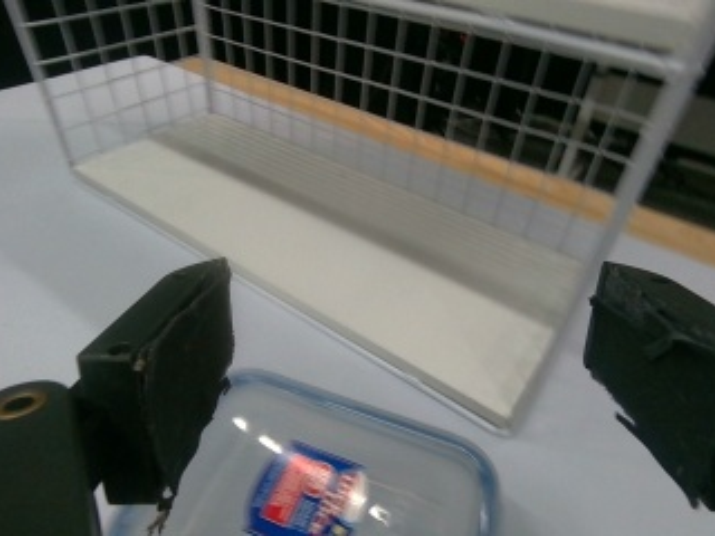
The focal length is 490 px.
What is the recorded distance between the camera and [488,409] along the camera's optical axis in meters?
0.249

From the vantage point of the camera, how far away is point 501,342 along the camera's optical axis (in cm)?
28.3

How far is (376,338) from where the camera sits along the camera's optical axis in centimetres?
28.2

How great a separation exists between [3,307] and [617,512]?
0.361 m

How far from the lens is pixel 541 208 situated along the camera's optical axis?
16.51 inches

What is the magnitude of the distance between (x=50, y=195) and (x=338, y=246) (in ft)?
0.810

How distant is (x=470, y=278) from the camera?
327 millimetres

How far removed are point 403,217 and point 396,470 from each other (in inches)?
9.02

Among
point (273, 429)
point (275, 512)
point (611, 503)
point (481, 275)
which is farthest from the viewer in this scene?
point (481, 275)

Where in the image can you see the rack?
(606, 224)

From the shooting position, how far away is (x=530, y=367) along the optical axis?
0.890ft

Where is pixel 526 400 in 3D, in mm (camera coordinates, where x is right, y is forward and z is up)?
(92, 264, -73)

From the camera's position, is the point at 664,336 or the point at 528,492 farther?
the point at 528,492

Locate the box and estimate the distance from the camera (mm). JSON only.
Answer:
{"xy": [336, 483], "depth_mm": 175}

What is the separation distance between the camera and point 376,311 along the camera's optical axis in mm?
298

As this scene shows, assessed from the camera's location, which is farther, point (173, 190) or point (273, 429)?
point (173, 190)

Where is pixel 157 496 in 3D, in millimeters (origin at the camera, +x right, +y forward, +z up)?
(-28, 68, -32)

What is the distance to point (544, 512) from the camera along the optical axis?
0.223 meters

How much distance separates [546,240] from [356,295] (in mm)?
172
